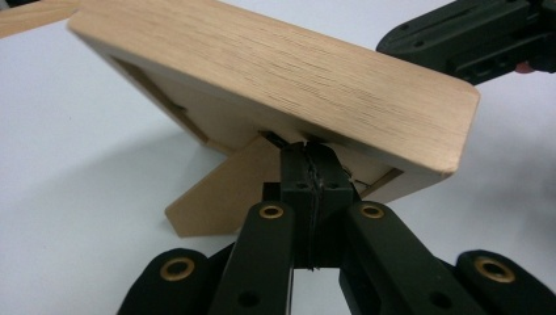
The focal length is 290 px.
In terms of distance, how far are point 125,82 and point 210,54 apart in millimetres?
180

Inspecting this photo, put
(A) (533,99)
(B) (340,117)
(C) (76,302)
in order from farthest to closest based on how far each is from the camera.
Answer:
(A) (533,99)
(C) (76,302)
(B) (340,117)

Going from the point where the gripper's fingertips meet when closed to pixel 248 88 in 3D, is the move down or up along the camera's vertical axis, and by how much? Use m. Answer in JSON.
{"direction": "up", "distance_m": 0.029}

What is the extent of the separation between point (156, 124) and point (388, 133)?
17.9 cm

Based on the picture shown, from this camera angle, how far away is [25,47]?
252 millimetres

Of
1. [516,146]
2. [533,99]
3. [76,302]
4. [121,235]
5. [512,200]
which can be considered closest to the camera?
[76,302]

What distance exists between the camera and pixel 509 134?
0.236 metres

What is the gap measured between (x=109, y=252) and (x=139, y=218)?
23mm

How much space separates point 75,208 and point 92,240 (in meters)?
0.026

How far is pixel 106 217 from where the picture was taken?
0.551ft

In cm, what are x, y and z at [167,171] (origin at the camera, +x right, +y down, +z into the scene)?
(-7.4, 0.9, 18.9)

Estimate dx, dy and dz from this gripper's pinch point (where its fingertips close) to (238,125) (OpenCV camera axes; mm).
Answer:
(-28, -22, 19)

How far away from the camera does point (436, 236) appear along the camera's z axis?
0.581 ft

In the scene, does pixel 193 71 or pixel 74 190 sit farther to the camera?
pixel 74 190

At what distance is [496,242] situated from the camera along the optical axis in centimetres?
17.8

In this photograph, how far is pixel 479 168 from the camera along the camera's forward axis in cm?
21.2

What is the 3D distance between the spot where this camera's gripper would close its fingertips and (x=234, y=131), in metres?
0.057

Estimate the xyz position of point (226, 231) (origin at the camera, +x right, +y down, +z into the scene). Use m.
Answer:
(-0.030, 0.042, 0.163)

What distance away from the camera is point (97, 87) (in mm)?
230

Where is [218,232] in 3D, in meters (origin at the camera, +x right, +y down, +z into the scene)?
(-0.034, 0.043, 0.163)

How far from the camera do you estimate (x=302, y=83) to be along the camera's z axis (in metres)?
0.079

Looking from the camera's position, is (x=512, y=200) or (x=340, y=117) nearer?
(x=340, y=117)

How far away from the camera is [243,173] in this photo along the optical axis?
0.454 feet

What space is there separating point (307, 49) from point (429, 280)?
0.065 metres

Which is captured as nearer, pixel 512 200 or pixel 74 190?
pixel 74 190

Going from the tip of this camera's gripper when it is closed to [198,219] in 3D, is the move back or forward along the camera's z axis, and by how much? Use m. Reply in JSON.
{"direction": "forward", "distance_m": 0.044}
